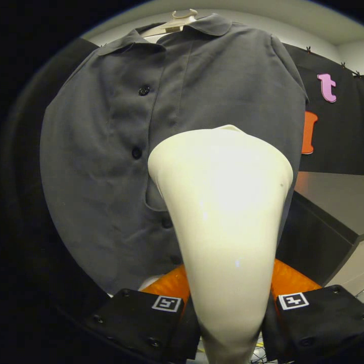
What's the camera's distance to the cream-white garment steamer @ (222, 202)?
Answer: Roughly 8.1 centimetres
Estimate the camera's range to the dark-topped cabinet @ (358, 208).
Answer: Roughly 13.2 centimetres
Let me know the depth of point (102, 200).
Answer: Roughly 23.1 centimetres
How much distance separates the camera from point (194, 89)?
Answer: Roughly 20.0 centimetres
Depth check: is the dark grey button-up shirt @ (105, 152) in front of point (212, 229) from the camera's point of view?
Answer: Nope
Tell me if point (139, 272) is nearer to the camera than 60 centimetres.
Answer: Yep
